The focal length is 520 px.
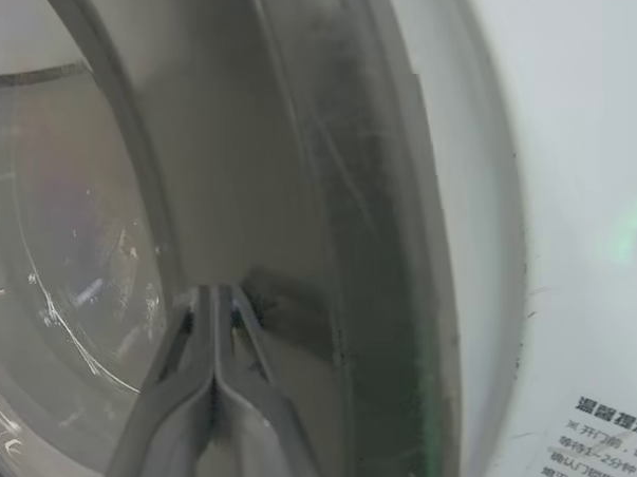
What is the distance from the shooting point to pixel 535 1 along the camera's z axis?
14.0 centimetres

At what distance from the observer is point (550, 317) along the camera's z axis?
6.40 inches

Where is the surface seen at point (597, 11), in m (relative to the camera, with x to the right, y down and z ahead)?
(0.065, -0.054, 0.137)

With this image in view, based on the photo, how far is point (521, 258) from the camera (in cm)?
16.6

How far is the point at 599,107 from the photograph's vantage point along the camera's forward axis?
0.143 m

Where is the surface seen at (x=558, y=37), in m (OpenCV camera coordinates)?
(0.058, -0.050, 0.141)

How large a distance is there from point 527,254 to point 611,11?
0.064 m

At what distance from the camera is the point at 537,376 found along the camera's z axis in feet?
0.558

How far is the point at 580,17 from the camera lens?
0.453 feet

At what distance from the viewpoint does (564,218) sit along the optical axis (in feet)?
0.503

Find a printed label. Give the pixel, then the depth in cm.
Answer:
(597,472), 16.8 cm

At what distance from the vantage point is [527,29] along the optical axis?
0.143m
